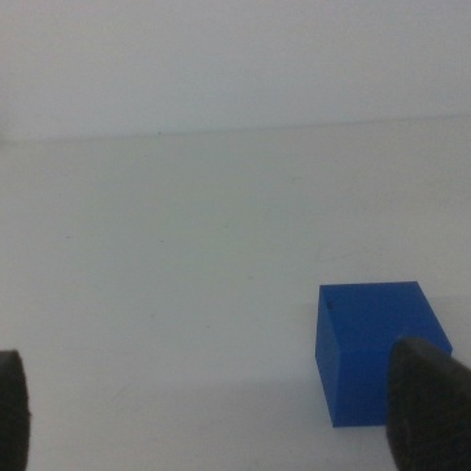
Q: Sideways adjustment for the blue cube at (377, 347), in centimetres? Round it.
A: right 8 cm
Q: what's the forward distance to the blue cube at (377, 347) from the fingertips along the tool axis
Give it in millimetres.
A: 135 mm
